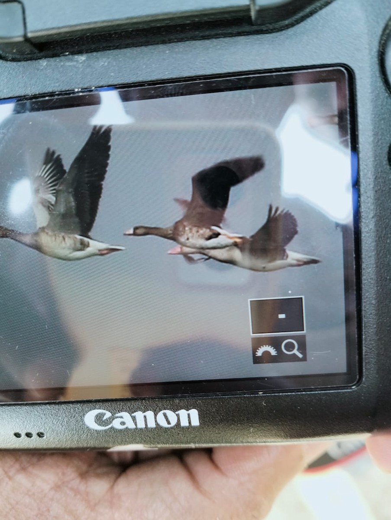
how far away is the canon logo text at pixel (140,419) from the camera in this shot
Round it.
10 centimeters.
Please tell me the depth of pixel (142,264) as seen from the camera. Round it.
10 centimeters.
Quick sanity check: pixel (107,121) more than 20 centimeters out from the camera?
No.
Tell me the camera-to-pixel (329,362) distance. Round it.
10 centimeters.
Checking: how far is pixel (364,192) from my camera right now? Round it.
9 centimeters.
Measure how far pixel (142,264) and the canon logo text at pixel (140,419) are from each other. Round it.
2 centimeters.
